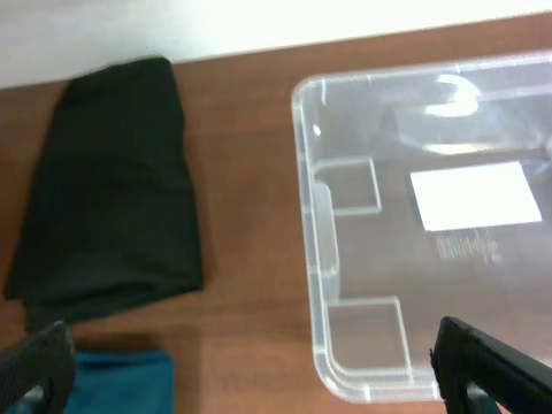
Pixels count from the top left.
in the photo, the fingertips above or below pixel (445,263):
Below.
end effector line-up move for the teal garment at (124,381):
125 mm to the left and 228 mm down.
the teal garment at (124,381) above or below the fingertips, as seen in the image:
Below.
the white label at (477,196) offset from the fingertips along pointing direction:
317 mm.
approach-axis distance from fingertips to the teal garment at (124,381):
171 mm.
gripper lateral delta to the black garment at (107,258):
164 mm to the left.
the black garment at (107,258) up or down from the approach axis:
Down.
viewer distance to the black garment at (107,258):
406 mm.
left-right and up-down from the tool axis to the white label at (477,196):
251 mm to the right and 102 mm down.
